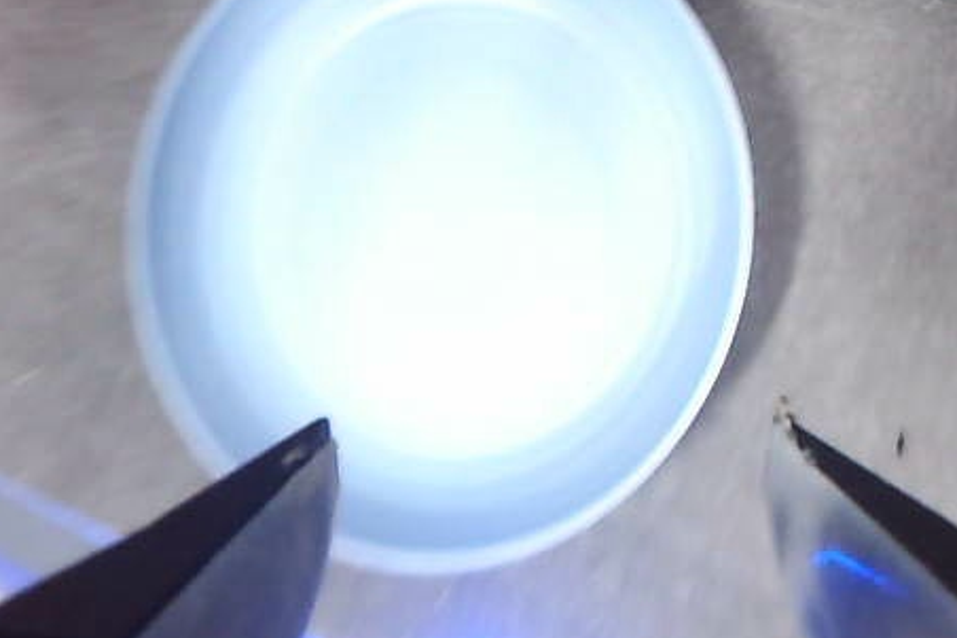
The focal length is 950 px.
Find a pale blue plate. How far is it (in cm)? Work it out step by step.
Pixel: (200, 369)
Endpoints: (181, 49), (704, 402)
Apparent size = sqrt((704 - 181)^2 + (402 - 49)^2) = 631 px
Real size: about 19.7 cm
Depth = focal length * real size / apparent size = 950 * 19.7 / 631 = 29.7 cm
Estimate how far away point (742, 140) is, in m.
0.260
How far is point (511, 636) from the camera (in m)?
0.296
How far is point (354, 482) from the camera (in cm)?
31.1
